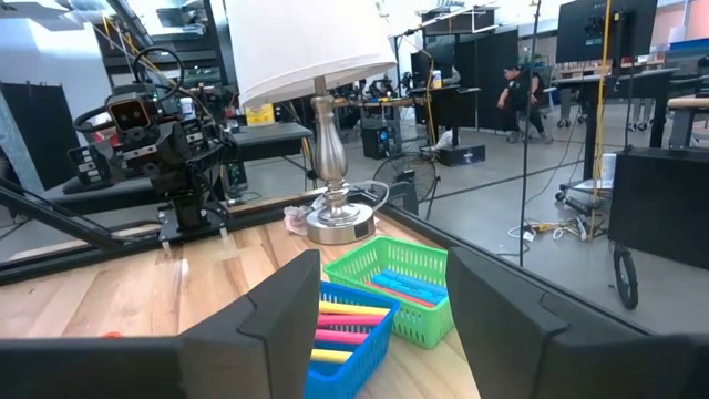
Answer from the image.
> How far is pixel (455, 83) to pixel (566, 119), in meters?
1.487 m
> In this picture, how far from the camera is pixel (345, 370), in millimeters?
Approximately 263 mm.
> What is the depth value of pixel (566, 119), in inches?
The camera is 177.7 in from pixel (566, 119).
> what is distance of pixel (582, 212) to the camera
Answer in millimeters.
2658 mm from the camera.
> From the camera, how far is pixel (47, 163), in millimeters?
Approximately 4112 mm.
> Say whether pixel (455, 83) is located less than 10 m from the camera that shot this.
yes
